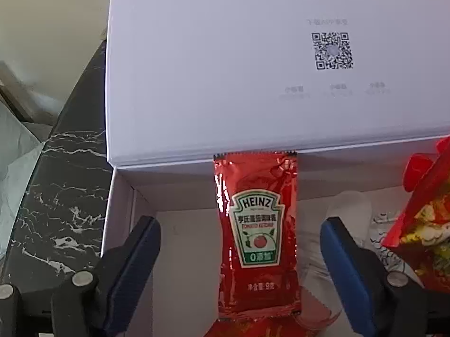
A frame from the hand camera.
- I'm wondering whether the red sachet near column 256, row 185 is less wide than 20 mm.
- No
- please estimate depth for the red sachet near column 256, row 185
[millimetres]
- In camera coordinates, the red sachet near column 256, row 185 has a depth of 126 mm.
